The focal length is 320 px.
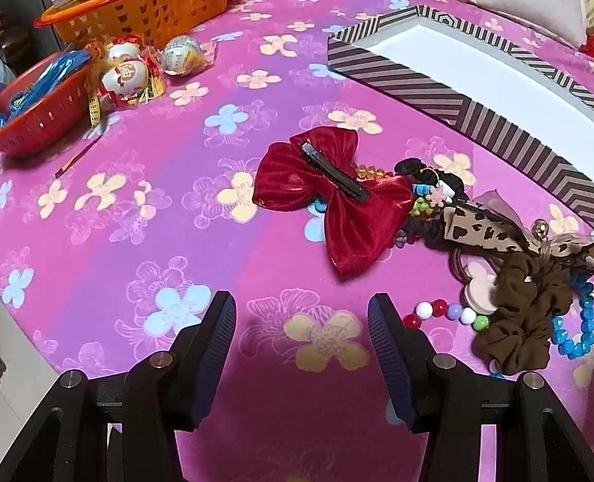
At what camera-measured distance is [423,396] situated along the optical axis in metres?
0.069

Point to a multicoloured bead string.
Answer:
(446, 313)

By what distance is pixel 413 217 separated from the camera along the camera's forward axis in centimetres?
17.7

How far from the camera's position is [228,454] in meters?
0.127

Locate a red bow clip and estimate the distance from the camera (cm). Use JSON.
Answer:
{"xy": [337, 202], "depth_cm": 16.8}

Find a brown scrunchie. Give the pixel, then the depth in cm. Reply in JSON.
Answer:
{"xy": [523, 316], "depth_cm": 13.3}

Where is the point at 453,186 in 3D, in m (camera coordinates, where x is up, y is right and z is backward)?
(0.035, 0.103, -0.189)

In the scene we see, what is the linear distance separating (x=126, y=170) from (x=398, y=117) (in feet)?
0.768

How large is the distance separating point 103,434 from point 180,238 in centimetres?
14.3

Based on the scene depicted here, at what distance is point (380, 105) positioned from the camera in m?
0.259

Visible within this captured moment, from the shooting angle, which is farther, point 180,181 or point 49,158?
point 49,158

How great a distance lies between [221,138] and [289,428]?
0.212 metres

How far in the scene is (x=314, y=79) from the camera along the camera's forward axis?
0.284 metres

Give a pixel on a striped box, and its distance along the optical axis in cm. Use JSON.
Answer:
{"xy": [474, 115], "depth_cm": 21.2}

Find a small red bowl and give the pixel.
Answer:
(31, 115)

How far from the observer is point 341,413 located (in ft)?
0.450

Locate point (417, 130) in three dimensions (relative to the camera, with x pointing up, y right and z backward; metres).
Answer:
(0.092, 0.100, -0.241)

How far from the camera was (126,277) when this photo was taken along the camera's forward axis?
0.180m

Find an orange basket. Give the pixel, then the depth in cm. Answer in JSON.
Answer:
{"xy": [149, 7], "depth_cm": 28.1}

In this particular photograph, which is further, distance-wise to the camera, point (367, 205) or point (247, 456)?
point (367, 205)

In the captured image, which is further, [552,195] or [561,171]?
[552,195]

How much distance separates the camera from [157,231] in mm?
197

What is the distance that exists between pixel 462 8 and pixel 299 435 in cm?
74.8
